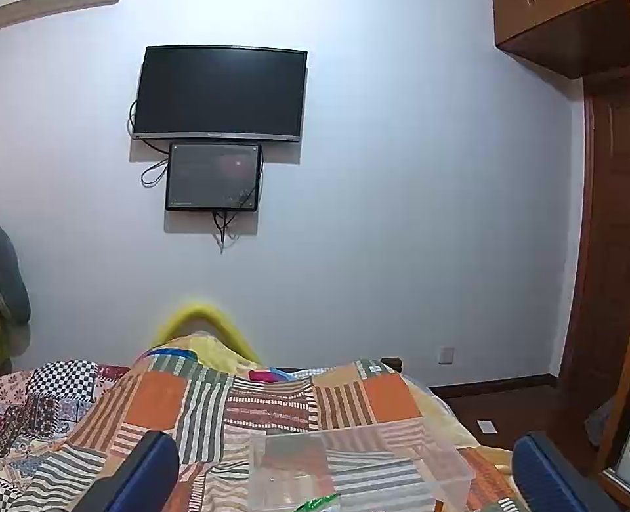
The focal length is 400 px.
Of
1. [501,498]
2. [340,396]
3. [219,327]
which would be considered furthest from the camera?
[219,327]

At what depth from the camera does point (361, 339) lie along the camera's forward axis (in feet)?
6.128

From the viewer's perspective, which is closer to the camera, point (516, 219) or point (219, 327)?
point (219, 327)

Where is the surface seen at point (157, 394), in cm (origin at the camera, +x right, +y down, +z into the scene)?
(-34.4, 28.4, 78.7)

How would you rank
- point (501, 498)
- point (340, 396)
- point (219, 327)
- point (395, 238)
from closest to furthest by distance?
point (501, 498) → point (340, 396) → point (219, 327) → point (395, 238)

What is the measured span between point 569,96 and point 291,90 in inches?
67.91

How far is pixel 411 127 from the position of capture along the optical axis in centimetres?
181.2

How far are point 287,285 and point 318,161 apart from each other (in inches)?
22.01

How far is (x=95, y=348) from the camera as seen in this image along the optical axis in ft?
5.224

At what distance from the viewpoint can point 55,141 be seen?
147.1cm

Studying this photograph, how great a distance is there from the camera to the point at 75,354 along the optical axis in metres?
1.570

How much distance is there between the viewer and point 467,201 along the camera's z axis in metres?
1.913

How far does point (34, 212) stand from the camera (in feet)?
4.843

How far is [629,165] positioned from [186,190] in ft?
7.159

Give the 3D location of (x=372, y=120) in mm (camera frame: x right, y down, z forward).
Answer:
(250, -626, 1768)

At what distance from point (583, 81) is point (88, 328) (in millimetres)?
3030

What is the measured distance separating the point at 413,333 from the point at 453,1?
1.814 metres

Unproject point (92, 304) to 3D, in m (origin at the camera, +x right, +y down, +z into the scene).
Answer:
(-0.980, 0.176, 1.577)

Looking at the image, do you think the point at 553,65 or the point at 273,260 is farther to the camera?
the point at 553,65

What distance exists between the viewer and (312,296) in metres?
1.793

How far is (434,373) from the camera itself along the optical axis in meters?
1.980

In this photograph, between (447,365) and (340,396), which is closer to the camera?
(340,396)

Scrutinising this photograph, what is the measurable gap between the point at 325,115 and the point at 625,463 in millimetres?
1869
